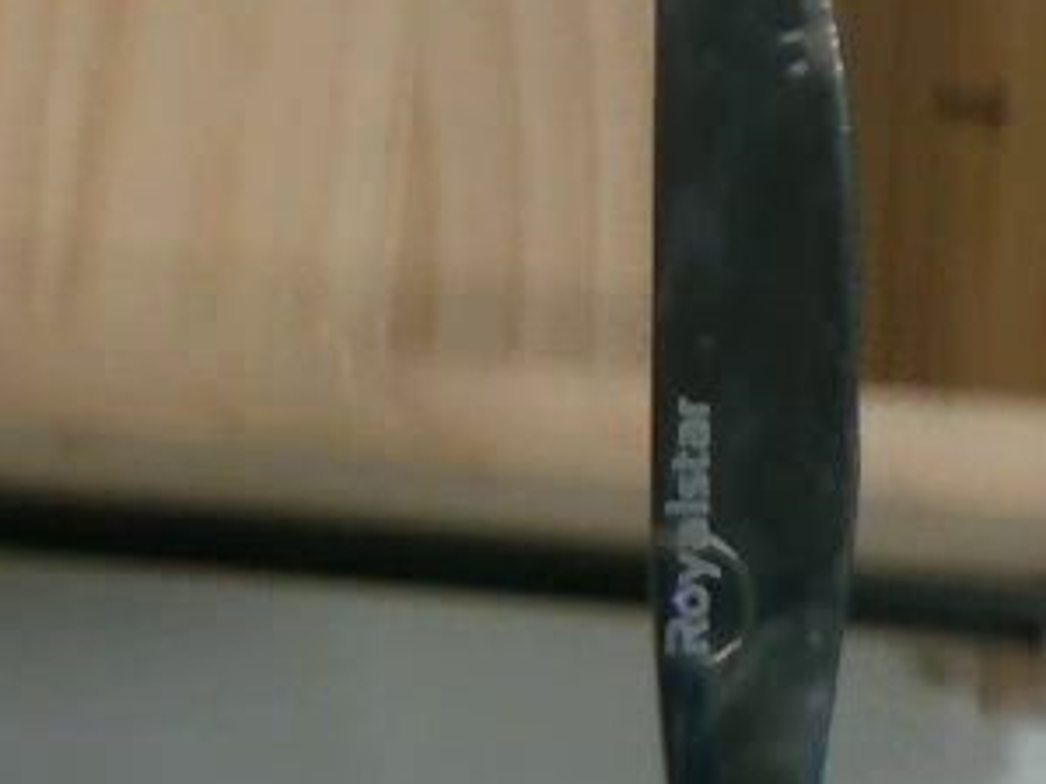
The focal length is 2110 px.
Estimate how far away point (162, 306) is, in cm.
40.6
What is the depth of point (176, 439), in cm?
28.0
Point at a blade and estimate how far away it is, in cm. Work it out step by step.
Pixel: (753, 411)
Edge pixels: (657, 380), (856, 382)
Size in pixels = sqrt((856 - 657)^2 + (382 - 380)^2) = 199 px
Actual size ≈ 1.6 cm
Distance = focal length * actual size / size in pixels = 2110 * 1.6 / 199 = 17.0 cm
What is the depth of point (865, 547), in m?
0.298
